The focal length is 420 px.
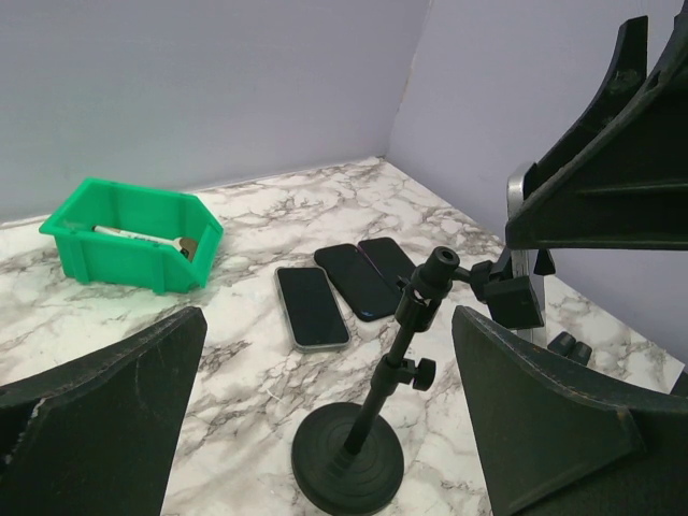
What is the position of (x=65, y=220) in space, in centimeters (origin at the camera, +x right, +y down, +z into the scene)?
(-33.2, -5.0, 49.0)

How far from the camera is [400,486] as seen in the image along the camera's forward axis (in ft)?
1.34

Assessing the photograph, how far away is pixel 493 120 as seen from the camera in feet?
2.66

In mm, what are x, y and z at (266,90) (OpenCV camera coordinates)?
(-139, -292, 712)

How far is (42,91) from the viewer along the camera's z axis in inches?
20.02

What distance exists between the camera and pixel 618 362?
0.62 m

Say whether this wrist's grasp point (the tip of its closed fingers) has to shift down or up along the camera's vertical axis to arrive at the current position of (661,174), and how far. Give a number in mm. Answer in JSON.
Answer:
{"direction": "up", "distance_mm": 53}

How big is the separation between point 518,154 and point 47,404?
2.782 feet

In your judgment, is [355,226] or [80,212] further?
[355,226]

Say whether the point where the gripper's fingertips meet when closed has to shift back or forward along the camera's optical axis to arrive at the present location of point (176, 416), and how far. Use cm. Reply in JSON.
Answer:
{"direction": "back", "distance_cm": 2.5}

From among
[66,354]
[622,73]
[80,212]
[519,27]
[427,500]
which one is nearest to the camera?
[622,73]

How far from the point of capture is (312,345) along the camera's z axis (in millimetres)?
504

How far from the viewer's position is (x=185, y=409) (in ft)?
0.43

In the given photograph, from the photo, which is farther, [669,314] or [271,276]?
[669,314]

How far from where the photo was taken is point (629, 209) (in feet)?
0.56

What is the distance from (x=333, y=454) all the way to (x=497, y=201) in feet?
2.07

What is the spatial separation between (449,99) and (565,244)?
76.9 centimetres

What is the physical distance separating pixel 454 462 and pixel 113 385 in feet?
1.40

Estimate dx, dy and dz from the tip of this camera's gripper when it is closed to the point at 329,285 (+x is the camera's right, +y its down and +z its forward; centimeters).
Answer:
(-1.9, 1.3, 45.0)

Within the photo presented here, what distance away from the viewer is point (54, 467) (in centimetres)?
7.2

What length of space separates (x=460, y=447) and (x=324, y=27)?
26.53 inches

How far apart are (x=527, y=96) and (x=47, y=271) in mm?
797

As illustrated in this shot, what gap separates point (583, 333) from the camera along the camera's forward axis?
2.165 ft

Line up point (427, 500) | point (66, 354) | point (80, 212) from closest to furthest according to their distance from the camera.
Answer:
point (427, 500) → point (66, 354) → point (80, 212)

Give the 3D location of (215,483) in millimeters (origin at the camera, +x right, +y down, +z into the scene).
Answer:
(-118, 197, 374)

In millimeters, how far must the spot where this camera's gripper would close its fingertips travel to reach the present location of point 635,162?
134

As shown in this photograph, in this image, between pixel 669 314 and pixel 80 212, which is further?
pixel 669 314
